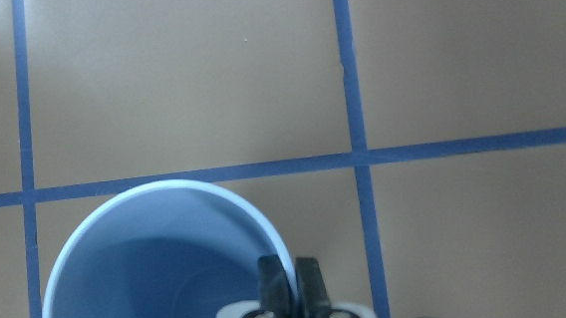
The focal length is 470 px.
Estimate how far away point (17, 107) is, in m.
0.348
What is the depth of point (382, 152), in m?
0.301
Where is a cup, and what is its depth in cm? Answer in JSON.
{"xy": [169, 251], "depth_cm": 20.5}
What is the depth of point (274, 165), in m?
0.313
